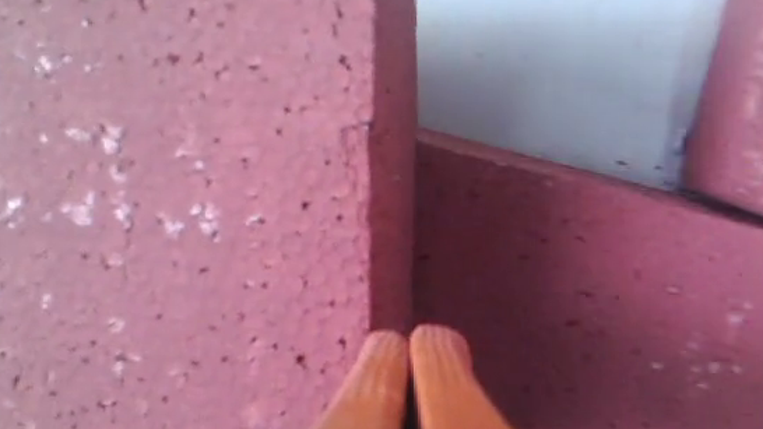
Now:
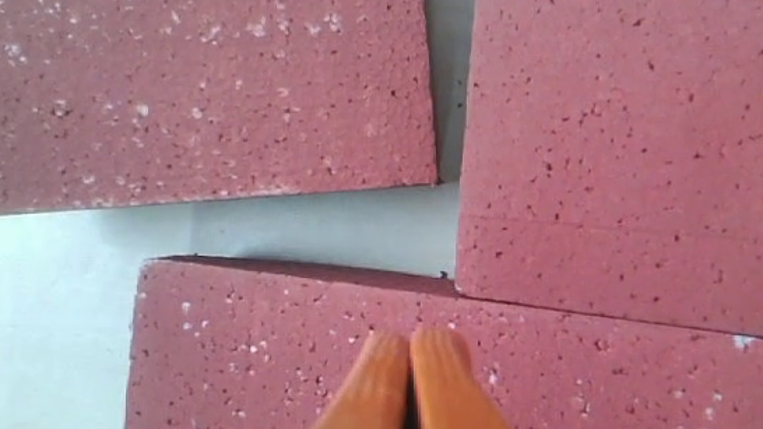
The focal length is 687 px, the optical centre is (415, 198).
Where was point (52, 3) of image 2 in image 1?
out of view
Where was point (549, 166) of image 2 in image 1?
hidden
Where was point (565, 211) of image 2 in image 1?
out of view
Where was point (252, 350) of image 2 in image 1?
out of view
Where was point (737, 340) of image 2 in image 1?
out of view
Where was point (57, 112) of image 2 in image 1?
out of view
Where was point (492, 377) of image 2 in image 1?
out of view
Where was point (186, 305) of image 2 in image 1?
out of view
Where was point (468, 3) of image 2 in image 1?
hidden
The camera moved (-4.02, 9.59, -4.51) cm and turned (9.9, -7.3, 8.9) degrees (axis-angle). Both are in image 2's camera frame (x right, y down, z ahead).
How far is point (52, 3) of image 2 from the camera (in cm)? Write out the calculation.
In image 1: out of view, so can't triangulate
Depth ≈ 23.9 cm
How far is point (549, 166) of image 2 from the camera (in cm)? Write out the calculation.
In image 1: hidden, so can't triangulate
Depth ≈ 21.7 cm
